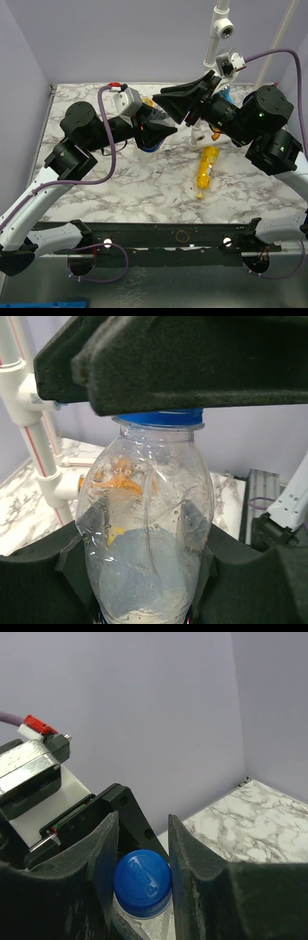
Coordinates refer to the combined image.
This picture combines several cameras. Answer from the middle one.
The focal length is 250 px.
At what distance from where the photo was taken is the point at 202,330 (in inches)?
2.28

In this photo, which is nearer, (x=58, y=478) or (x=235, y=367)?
(x=235, y=367)

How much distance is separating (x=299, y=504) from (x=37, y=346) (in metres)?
0.85

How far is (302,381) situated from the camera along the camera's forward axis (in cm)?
7.9

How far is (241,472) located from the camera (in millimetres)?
861

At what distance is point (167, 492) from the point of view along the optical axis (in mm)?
79

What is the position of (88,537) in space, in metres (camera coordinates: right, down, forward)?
(-0.023, 0.023, 0.088)

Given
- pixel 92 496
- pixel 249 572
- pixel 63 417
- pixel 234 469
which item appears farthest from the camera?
pixel 63 417

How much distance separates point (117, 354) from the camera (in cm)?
4.8

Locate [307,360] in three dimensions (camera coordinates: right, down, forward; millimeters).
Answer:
(47, -34, 76)

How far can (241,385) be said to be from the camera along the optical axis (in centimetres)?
7.1

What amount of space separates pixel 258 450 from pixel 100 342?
0.82m

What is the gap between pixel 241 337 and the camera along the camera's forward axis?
6.4cm

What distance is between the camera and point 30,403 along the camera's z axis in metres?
0.26

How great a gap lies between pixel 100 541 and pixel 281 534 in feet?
1.66

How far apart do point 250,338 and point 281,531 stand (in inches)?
20.33

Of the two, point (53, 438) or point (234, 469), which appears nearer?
point (53, 438)
